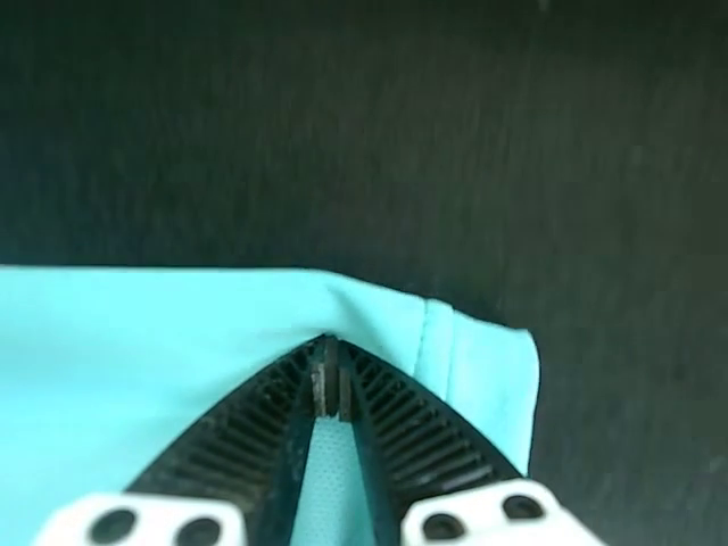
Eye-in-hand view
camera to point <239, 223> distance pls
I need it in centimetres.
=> Close to 13.4 cm.
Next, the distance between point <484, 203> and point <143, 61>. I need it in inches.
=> Approximately 3.7 in.
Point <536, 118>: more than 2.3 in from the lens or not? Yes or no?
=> yes
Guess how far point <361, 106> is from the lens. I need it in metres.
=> The depth is 0.134 m.
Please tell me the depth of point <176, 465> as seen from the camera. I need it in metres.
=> About 0.087 m.
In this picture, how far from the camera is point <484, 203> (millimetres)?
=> Its depth is about 135 mm.
